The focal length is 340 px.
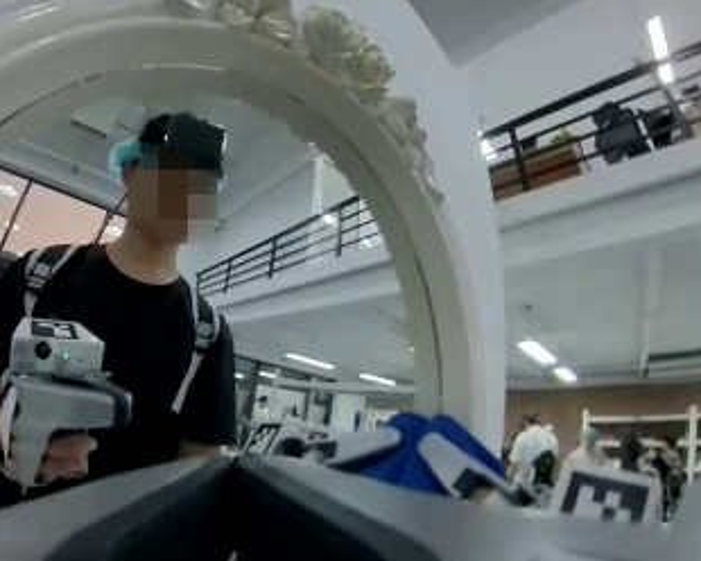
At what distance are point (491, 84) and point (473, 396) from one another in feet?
13.38

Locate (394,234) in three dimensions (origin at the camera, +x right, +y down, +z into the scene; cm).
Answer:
(4.6, -4.8, 36.9)

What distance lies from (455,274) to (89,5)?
369 millimetres

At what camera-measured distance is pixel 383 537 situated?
0.211 feet

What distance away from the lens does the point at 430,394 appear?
37.0 centimetres

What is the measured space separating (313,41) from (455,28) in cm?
395.7

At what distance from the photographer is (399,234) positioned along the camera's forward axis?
0.37m

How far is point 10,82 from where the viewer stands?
0.297 ft

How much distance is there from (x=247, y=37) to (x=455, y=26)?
401.1 cm

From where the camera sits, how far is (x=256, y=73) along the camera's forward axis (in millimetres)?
236

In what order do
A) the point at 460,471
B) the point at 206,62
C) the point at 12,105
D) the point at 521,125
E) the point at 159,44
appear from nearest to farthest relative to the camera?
the point at 12,105
the point at 159,44
the point at 206,62
the point at 460,471
the point at 521,125

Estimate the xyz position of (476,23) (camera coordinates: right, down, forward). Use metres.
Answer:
(1.419, -2.487, 3.106)

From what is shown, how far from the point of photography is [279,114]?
288 millimetres

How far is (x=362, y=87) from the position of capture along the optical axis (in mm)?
288

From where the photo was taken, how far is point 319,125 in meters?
0.30

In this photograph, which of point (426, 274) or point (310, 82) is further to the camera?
point (426, 274)

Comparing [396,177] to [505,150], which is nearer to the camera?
[396,177]

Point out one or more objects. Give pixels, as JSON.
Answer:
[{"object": "mirror", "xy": [148, 320]}]
